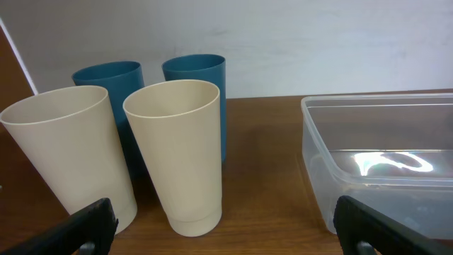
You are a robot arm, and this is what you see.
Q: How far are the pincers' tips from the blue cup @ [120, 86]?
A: approximately 25.1 cm
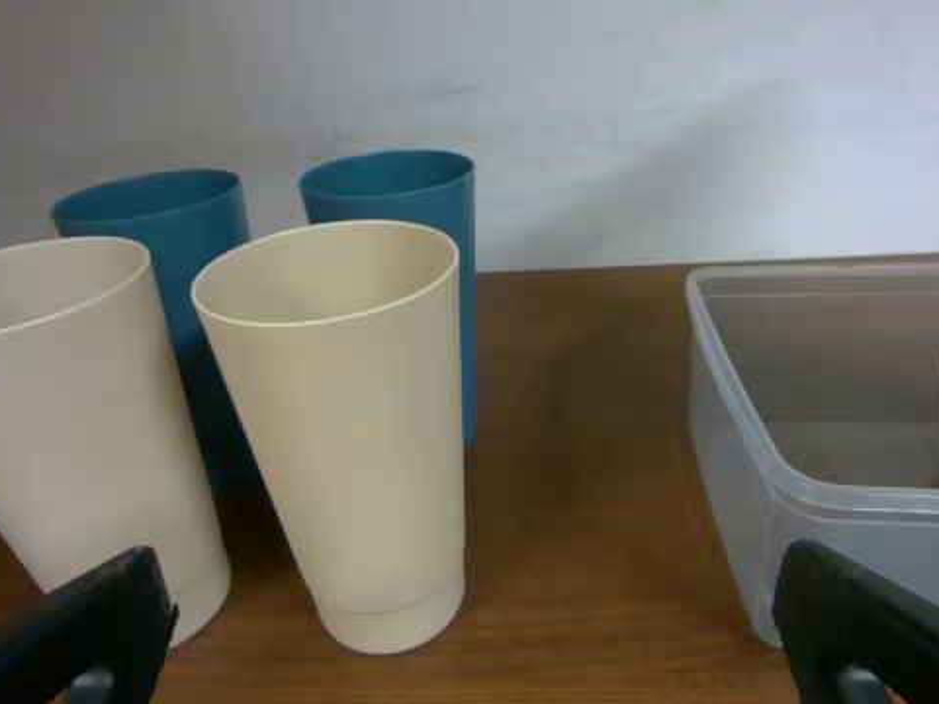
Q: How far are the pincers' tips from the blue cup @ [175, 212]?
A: approximately 25.0 cm
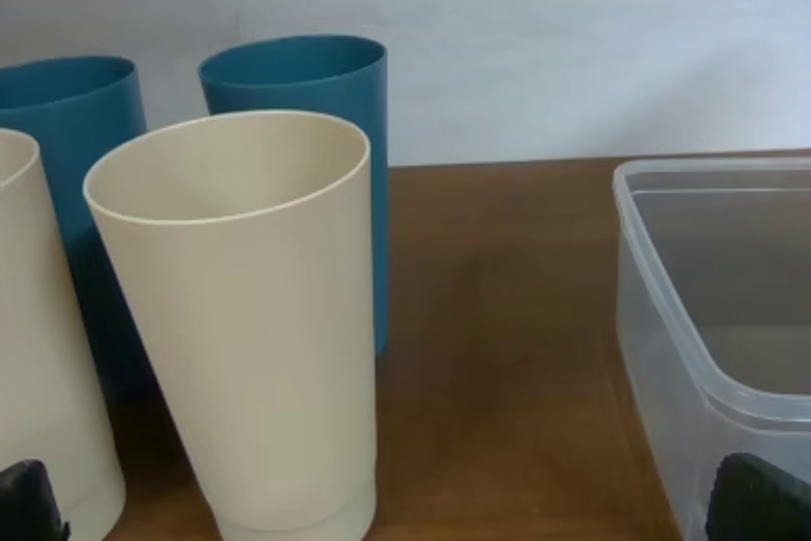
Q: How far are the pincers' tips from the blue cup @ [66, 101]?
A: approximately 25.0 cm
